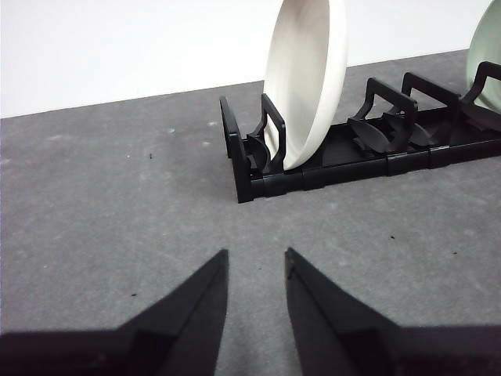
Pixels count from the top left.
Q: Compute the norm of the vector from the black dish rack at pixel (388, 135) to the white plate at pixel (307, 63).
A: 13.3 cm
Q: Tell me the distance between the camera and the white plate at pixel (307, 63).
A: 39.3 cm
